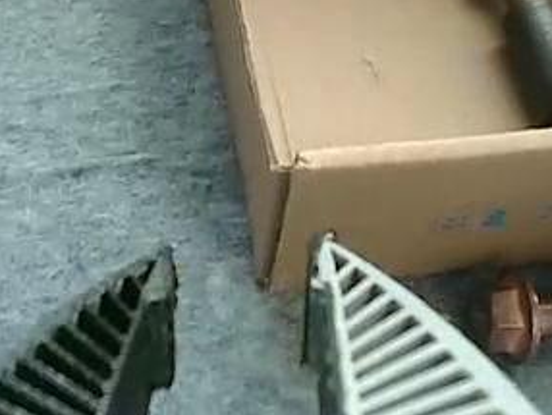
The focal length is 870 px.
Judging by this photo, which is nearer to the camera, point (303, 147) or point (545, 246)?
point (545, 246)

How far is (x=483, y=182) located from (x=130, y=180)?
90 millimetres

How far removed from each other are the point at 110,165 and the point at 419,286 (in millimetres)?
82

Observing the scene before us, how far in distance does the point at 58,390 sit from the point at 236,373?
95 mm

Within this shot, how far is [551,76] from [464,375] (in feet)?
0.467

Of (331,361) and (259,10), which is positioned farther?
(259,10)

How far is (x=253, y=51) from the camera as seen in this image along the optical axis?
0.177 metres

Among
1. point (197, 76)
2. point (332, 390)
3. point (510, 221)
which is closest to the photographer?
point (332, 390)

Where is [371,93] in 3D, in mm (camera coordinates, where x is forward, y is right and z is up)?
(235, 26, 31)

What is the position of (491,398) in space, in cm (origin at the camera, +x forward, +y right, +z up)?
(9.9, 2.3, -2.1)

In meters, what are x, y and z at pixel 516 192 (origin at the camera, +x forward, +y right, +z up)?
(0.176, 0.048, 0.003)

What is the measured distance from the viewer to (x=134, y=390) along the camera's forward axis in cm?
11.2

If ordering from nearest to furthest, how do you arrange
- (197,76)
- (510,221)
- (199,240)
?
(510,221)
(199,240)
(197,76)

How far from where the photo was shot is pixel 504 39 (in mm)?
247

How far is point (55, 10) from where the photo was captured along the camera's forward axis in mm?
245

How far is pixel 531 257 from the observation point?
0.207 m

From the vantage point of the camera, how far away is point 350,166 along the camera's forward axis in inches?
6.25

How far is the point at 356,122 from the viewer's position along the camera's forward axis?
0.229 metres

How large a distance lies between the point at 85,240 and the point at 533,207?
0.102 meters

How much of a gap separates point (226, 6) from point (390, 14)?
6.6cm

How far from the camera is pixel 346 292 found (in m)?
0.121

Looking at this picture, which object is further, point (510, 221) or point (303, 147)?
point (303, 147)

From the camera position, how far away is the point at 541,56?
229mm
